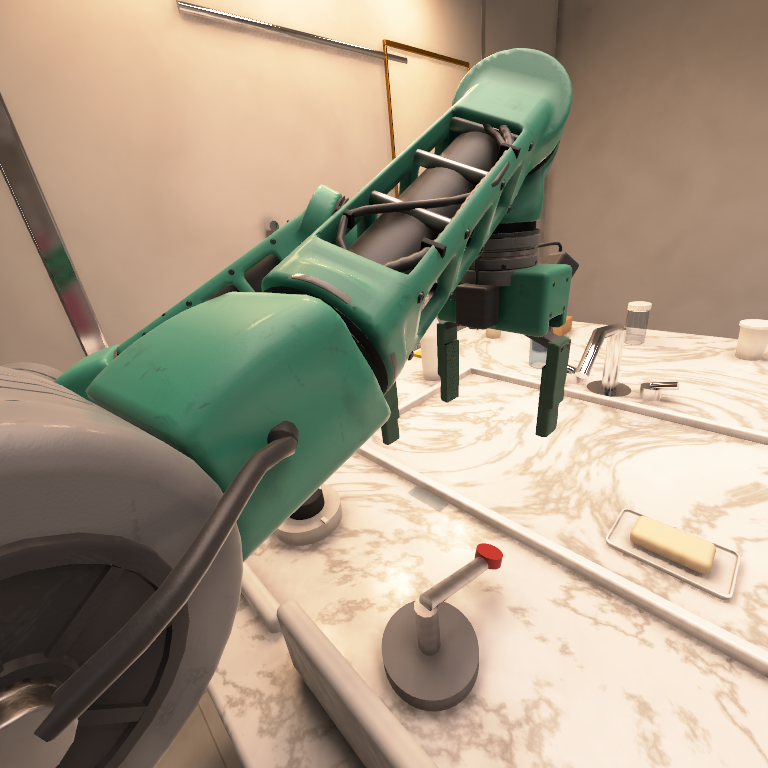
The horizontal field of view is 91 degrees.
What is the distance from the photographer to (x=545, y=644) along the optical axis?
0.434 metres

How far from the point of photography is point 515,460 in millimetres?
746

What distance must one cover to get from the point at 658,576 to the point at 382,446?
51.6cm

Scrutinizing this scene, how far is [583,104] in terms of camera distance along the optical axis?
7.075 feet

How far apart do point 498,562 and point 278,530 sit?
34.3 centimetres

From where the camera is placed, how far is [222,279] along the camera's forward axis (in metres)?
0.379

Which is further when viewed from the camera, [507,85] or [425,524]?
[425,524]

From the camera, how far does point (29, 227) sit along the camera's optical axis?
85.6cm

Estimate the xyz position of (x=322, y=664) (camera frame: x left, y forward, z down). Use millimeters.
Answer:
(58, 352, 263)

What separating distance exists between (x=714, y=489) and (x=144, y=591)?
2.682 feet

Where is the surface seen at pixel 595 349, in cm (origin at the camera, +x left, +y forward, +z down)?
(-45.0, 79.9, -7.3)

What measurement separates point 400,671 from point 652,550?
0.379 metres

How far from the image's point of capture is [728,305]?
2018mm

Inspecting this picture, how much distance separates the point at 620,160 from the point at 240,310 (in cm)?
273.1

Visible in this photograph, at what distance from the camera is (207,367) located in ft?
0.343

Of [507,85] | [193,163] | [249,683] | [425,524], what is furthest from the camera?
[193,163]

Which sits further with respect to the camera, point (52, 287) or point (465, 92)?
point (52, 287)

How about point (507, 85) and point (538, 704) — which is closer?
point (507, 85)

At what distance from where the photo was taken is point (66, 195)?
88.9 cm

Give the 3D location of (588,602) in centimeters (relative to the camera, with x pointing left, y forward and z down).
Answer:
(-25.7, 47.3, 27.5)

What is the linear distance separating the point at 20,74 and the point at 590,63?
255.1cm

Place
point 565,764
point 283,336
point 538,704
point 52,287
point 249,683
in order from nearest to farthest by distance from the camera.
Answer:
point 283,336 < point 565,764 < point 538,704 < point 249,683 < point 52,287

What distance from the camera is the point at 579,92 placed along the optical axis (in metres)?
2.150
